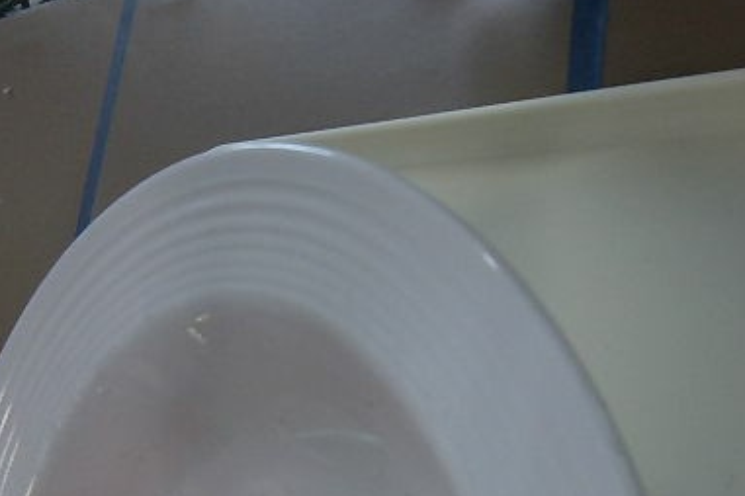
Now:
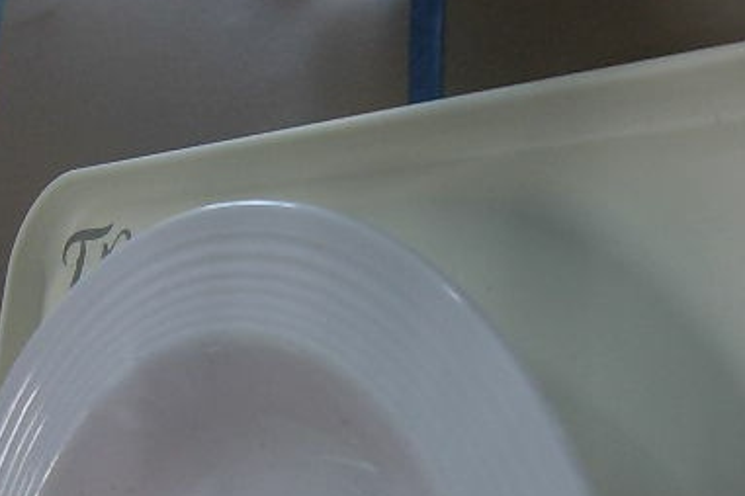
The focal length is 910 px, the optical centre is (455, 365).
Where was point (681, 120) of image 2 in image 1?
out of view
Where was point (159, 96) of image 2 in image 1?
[305, 80]
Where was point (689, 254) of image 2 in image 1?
out of view
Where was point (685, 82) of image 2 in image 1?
out of view
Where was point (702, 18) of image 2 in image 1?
out of view
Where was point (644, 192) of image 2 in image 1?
out of view
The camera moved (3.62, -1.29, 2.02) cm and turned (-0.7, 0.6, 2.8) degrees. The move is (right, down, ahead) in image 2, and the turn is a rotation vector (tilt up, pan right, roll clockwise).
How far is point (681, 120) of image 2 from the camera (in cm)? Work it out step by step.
Match in image 1: out of view, so can't triangulate
Depth by eye ≈ 18.3 cm
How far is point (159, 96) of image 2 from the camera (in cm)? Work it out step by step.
Match in image 1: (305, 80)
Lens distortion: small
Corrected for the turn = (305, 80) rotated by (0.7, -0.6, -2.8) degrees = (280, 75)
Disparity in x = 280 - 159 = 121 px
Pixels from centre = 280 - 455 = -175 px
Depth = (focal length × move right - pixels from centre × move ahead) / disparity = (910 × 3.62 - (-175) × 2.02) / 121 = (3294.2 - (-353.5)) / 121 = 3647.7 / 121 = 30.1 cm
